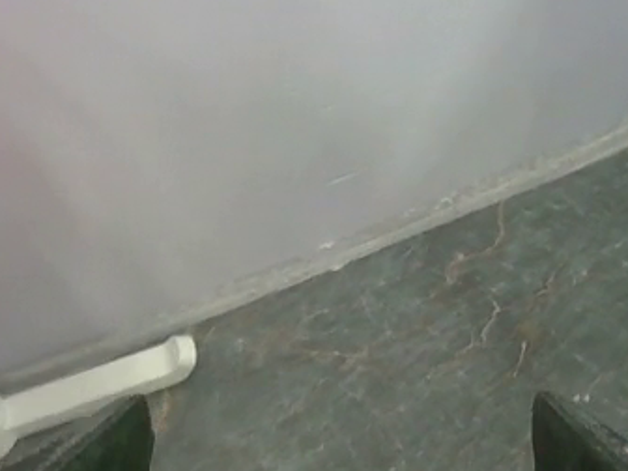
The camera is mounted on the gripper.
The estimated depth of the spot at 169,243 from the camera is 58 cm.
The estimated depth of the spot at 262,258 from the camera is 63 cm.
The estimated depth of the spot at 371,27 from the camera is 52 cm.
